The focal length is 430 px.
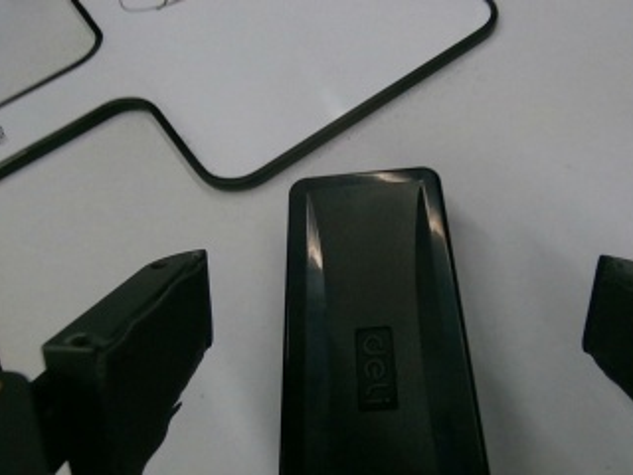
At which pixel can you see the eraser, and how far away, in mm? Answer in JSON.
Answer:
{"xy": [376, 327], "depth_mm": 112}

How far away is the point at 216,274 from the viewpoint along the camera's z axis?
0.525 ft

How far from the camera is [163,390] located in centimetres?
7.2

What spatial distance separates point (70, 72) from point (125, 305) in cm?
20.3

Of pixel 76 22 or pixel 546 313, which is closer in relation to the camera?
pixel 546 313

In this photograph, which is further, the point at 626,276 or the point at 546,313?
the point at 546,313

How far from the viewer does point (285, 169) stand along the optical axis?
17.5cm

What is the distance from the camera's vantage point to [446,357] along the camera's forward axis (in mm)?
106

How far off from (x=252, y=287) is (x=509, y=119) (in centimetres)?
12.1

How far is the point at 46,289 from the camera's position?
17.1 cm

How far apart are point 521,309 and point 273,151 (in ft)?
0.36

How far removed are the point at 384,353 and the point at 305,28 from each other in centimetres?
16.6

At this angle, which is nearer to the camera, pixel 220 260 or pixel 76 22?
pixel 220 260

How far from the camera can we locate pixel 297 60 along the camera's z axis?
200mm

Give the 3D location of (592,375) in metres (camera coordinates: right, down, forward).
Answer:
(0.082, 0.041, 0.121)

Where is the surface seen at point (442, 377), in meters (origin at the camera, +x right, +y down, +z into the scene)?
(0.031, 0.034, 0.104)

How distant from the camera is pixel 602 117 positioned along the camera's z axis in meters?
0.16

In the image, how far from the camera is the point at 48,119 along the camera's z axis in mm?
210
